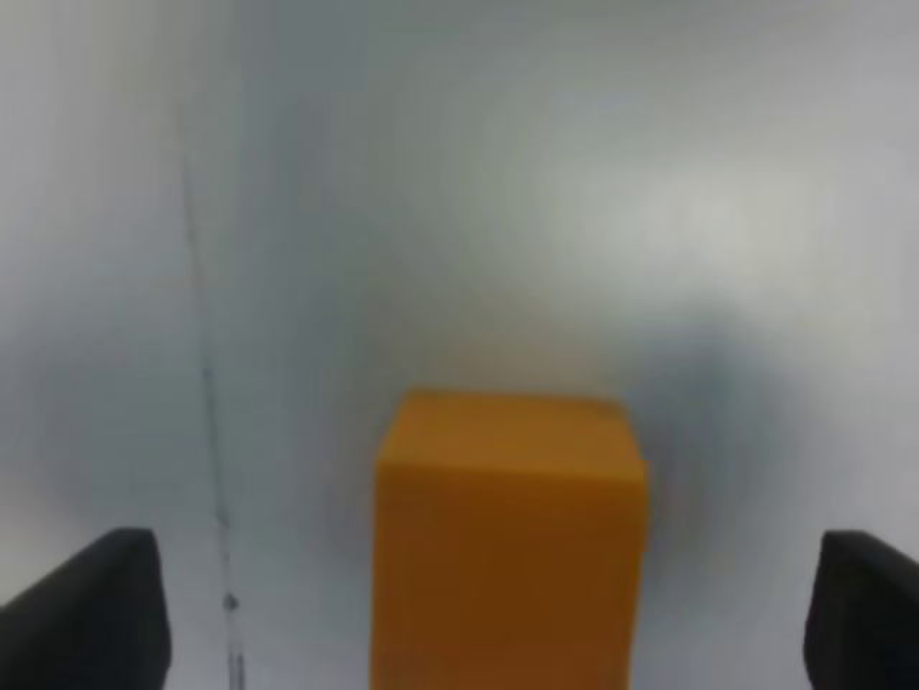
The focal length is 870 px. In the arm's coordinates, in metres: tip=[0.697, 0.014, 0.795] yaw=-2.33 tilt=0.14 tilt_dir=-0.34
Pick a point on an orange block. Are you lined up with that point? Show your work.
Orange block: at (507, 532)
Where the gripper would land: (492, 542)
Offset right in the image: about 0.003 m
Offset up in the image: about 0.001 m
Image right, in the arm's axes = (cos(yaw), sin(yaw)) = (cos(-2.33), sin(-2.33)) = (-0.688, -0.725)
Image up, in the arm's axes = (-sin(yaw), cos(yaw)) = (0.725, -0.688)
Move = offset right * image right + offset up * image up = 0.003 * (-0.688, -0.725) + 0.001 * (0.725, -0.688) = (-0.001, -0.003) m
New position = tip + move = (0.697, 0.014) + (-0.001, -0.003) = (0.696, 0.011) m
Distance to move = sqrt((-0.001)^2 + (-0.003)^2) = 0.003 m
Lined up (within 0.02 m)? 0.003 < 0.02, so yes
